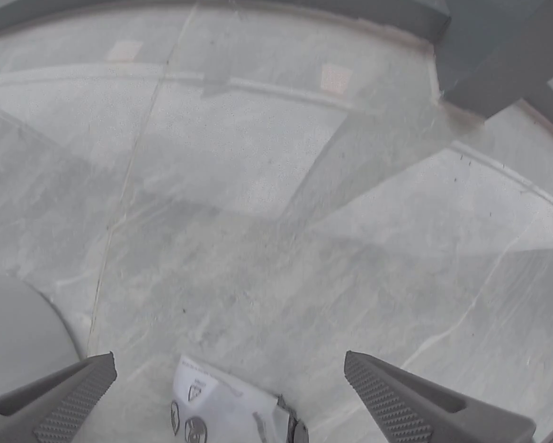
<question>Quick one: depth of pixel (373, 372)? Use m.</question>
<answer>0.077 meters</answer>
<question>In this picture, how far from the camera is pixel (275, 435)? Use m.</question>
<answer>0.116 meters</answer>
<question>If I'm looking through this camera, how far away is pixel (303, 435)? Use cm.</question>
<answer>13.6 centimeters</answer>
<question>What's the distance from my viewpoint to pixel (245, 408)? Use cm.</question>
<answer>12.4 centimeters</answer>
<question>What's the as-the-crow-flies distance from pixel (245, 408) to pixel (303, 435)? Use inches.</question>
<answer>2.1 inches</answer>
